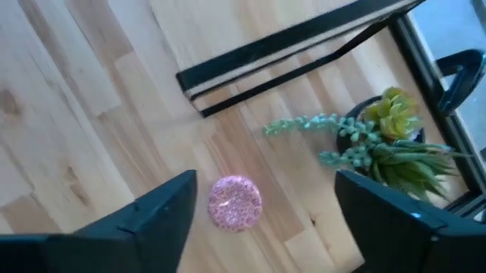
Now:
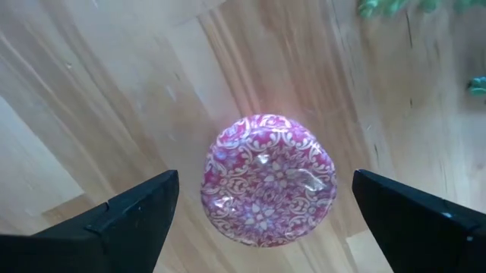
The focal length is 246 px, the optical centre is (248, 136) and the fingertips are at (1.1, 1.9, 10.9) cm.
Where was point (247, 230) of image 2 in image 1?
[227, 223]
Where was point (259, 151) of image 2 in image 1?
[229, 187]
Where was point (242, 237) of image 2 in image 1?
[225, 227]
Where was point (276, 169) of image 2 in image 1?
[235, 194]
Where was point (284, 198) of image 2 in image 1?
[241, 206]
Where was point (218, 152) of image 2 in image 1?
[213, 189]
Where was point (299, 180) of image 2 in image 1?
[245, 198]
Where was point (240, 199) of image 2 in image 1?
[223, 208]
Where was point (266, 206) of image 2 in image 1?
[234, 211]
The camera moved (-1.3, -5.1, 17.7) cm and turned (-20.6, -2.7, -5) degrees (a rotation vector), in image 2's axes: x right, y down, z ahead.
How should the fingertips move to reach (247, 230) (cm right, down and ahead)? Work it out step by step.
Match in image 1: (227, 223)
Lens distortion: small
Corrected for the turn = (227, 223) rotated by (20.6, 2.7, 5) degrees = (236, 130)
Shift in y = 130 - 230 = -100 px
Pixels from centre = 130 - 136 = -6 px
Depth = (focal length × move down - pixels from centre × move ahead) / shift = (246 × (-5.1) - (-6) × 17.7) / (-100) = (-1254.6 - (-106.2)) / (-100) = -1148.4 / (-100) = 11.5 cm
Right of the camera = (x - centre x) × depth / focal length = (247 - 248) × 11.5 / 246 = 0.0 cm
Down from the camera = (y - centre y) × depth / focal length = (230 - 136) × 11.5 / 246 = 4.4 cm
Offset = (right, down, depth) - fingertips = (0.0, 4.4, 11.5) - (1.1, 1.9, 10.9) = (-1.1, 2.5, 0.6) cm
Would the fingertips close on that exact spot? no
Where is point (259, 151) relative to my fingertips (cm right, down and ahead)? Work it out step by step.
Match in image 1: (229, 187)
Lens distortion: small
Corrected for the turn = (229, 187) rotated by (20.6, 2.7, 5) degrees = (240, 96)
Shift in y = 96 - 151 = -55 px
Pixels from centre = 96 - 136 = -40 px
Depth = (focal length × move down - pixels from centre × move ahead) / shift = (246 × (-5.1) - (-40) × 17.7) / (-55) = (-1254.6 - (-708)) / (-55) = -546.6 / (-55) = 9.9 cm
Right of the camera = (x - centre x) × depth / focal length = (259 - 248) × 9.9 / 246 = 0.4 cm
Down from the camera = (y - centre y) × depth / focal length = (151 - 136) × 9.9 / 246 = 0.6 cm
Offset = (right, down, depth) - fingertips = (0.4, 0.6, 9.9) - (1.1, 1.9, 10.9) = (-0.7, -1.3, -1.0) cm
Would the fingertips close on that exact spot? maybe
